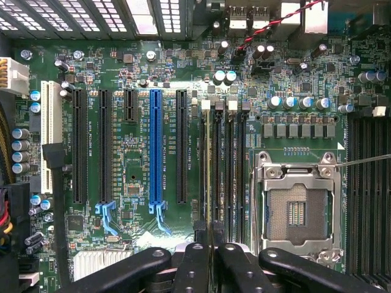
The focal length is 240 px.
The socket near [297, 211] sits 198 mm from the camera.
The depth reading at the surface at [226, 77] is 192 mm.
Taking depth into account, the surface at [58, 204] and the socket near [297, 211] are 191 mm apart.
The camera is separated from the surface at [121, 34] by 186 mm.
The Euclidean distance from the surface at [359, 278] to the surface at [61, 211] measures 246 mm.
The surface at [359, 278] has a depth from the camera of 194 mm.
